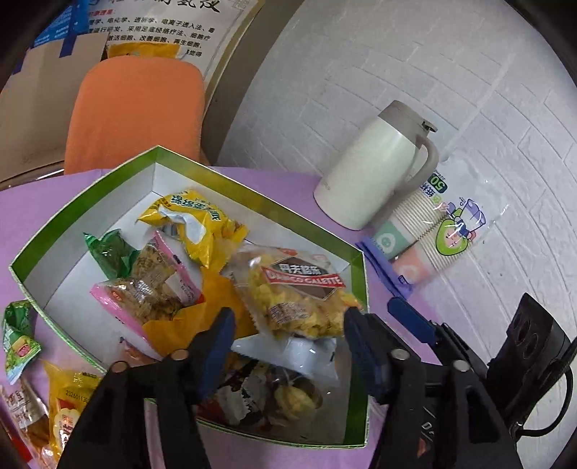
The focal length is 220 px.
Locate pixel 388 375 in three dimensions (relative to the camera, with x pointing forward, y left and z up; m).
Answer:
(0.066, -0.036, -0.044)

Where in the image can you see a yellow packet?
(65, 408)

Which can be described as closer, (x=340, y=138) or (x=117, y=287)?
(x=117, y=287)

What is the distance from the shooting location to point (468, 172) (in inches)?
10.65

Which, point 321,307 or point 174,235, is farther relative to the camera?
point 174,235

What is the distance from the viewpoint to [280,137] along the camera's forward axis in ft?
2.119

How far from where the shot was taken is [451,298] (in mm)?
360

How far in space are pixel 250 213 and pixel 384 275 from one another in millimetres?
270

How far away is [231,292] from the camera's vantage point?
0.165 metres

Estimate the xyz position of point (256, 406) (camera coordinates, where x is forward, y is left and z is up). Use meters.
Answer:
(0.121, 0.022, -0.101)

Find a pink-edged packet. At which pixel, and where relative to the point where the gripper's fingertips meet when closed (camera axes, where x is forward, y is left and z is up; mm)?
[152,289], offset (10, 102, 9)

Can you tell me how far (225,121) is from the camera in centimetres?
84.2

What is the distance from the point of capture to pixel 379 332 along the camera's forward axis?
0.093 meters

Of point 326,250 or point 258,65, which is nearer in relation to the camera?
point 326,250

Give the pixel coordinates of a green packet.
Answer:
[18, 336]

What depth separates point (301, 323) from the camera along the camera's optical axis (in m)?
0.134

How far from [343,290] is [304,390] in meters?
0.087

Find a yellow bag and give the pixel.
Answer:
[195, 224]

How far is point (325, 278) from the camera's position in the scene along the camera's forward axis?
0.181m

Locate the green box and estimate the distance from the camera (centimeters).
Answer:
(188, 170), 21.8 centimeters

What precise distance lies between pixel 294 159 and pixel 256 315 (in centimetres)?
58.0
